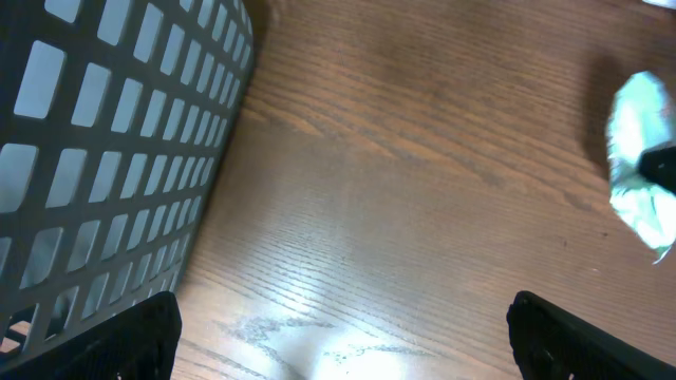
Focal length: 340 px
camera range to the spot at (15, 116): 11.1 centimeters
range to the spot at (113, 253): 20.2 centimeters
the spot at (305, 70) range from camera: 34.5 centimeters
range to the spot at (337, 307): 35.1 centimeters
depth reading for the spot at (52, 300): 15.9 centimeters
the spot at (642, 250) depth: 32.7 centimeters
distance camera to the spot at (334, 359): 35.4 centimeters
